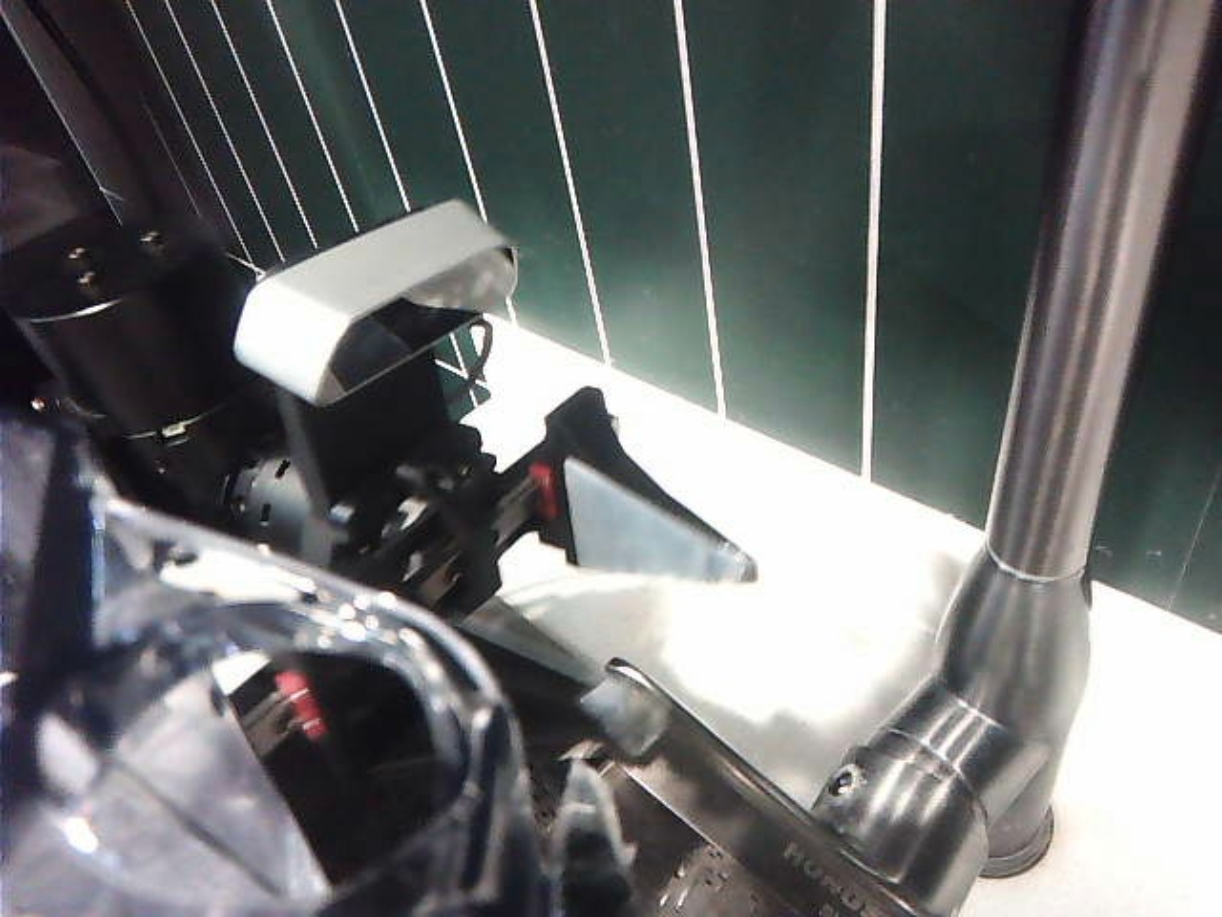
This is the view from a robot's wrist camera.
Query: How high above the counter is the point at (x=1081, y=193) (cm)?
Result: 24.2 cm
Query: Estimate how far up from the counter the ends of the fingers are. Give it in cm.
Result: 23.7 cm
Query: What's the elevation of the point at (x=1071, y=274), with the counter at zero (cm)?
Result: 22.6 cm
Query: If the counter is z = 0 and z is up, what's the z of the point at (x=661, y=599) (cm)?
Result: 0.0 cm
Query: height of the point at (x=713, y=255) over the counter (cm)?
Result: 14.4 cm
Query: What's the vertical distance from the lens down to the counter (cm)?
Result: 32.6 cm
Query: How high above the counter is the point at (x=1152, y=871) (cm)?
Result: 0.0 cm
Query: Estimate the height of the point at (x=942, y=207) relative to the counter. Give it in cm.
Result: 18.4 cm
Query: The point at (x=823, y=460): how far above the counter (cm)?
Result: 5.6 cm
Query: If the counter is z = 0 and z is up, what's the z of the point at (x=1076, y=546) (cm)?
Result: 15.3 cm
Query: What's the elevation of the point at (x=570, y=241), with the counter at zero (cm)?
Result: 13.0 cm
